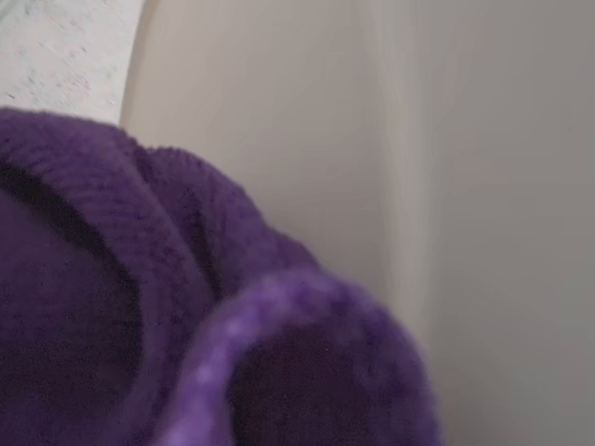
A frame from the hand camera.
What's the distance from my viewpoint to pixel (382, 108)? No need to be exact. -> 3 in.
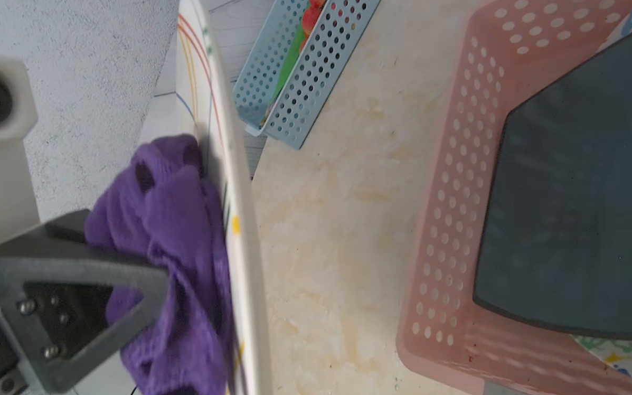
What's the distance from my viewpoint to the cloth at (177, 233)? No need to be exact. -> 5 in.
